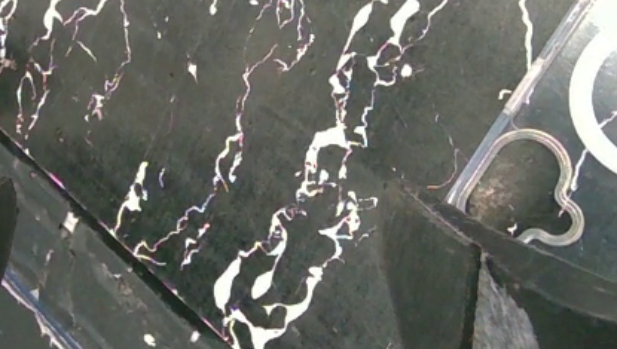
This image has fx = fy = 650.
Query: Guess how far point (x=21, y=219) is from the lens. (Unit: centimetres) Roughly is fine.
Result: 36
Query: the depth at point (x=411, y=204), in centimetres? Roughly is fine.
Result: 13
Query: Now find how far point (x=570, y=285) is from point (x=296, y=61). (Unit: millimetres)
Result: 188
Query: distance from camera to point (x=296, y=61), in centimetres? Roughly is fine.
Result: 26
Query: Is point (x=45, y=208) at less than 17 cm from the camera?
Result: Nope.
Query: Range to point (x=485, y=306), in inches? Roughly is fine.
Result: 4
